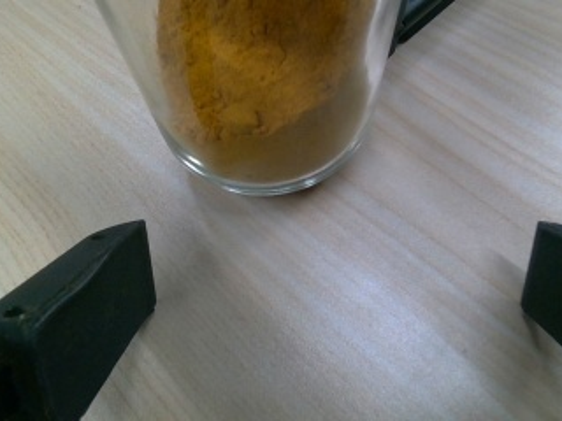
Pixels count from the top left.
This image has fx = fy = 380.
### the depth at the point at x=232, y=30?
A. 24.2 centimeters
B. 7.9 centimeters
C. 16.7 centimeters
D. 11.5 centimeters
B. 7.9 centimeters

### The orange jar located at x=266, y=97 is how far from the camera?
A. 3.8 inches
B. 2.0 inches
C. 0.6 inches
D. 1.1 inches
A. 3.8 inches

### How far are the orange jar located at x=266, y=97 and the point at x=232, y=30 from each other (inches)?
0.8 inches

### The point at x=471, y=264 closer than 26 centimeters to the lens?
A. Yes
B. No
A. Yes

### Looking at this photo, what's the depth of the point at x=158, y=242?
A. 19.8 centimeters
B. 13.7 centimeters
B. 13.7 centimeters

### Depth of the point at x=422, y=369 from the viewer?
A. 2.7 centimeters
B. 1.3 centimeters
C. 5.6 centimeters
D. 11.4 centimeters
D. 11.4 centimeters

